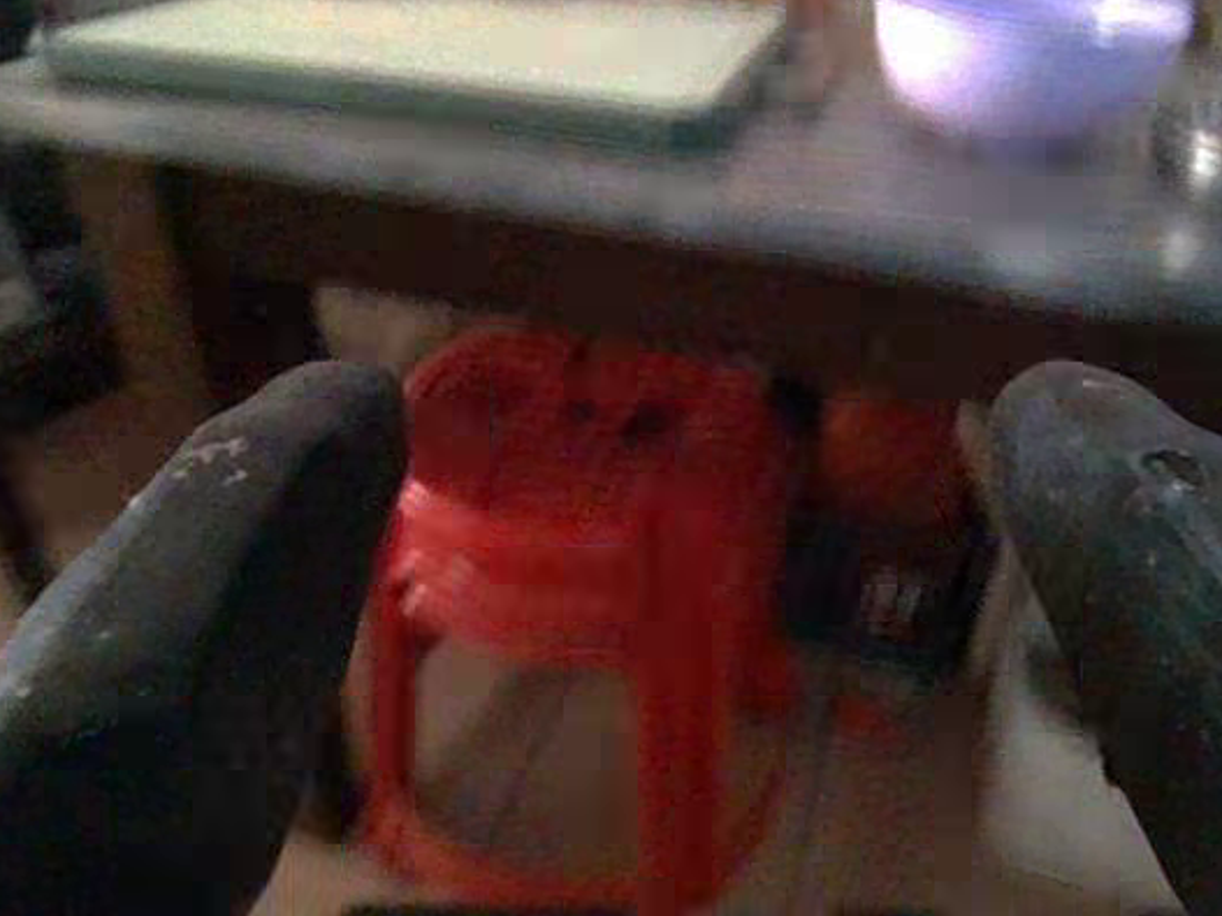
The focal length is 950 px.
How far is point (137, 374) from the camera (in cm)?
55.7
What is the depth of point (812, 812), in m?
0.912
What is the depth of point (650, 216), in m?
0.380
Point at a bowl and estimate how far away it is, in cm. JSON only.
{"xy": [995, 54], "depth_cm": 39.7}
